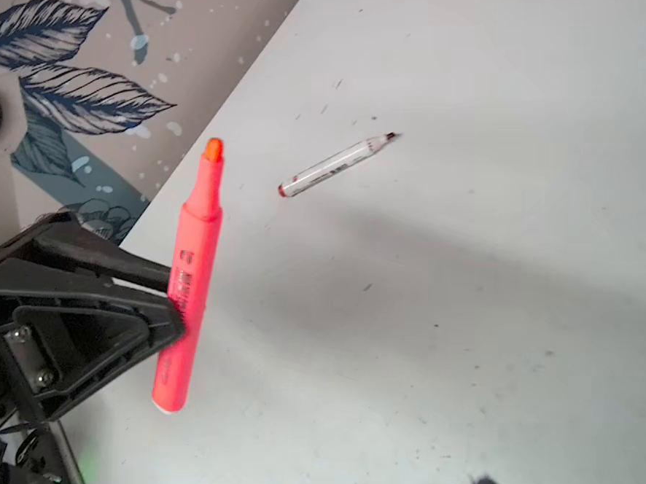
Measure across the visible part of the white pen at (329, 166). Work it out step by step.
Physical size ≈ 12.9 cm
Edges: (279, 192), (395, 133)
Size in pixels = √((395 - 279)² + (192 - 133)²) = 130 px
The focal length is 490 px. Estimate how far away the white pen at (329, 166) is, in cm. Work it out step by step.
Distance from the camera = focal length · physical size / size in pixels = 490 · 12.9 / 130 = 48.6 cm
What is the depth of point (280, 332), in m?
0.43
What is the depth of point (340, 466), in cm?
32.8
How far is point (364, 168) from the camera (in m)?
0.48
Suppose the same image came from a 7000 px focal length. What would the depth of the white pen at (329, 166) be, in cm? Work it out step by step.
Distance from the camera = focal length · physical size / size in pixels = 7000 · 12.9 / 130 = 694.6 cm
